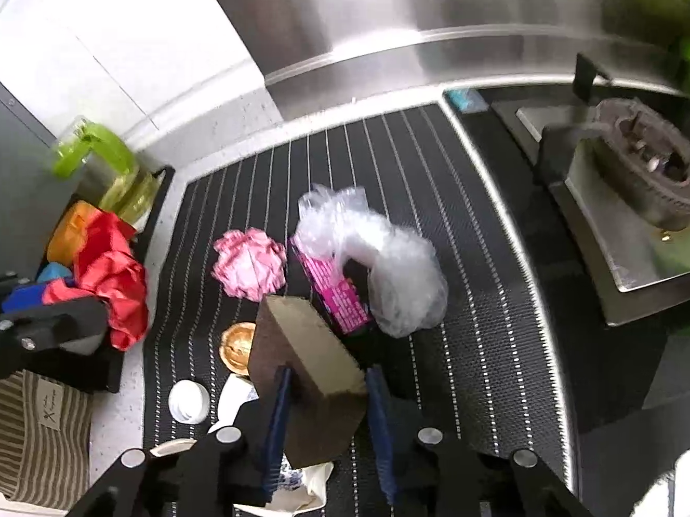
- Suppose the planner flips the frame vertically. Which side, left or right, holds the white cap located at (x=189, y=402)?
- Left
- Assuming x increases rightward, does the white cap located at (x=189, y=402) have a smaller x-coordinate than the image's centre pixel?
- Yes
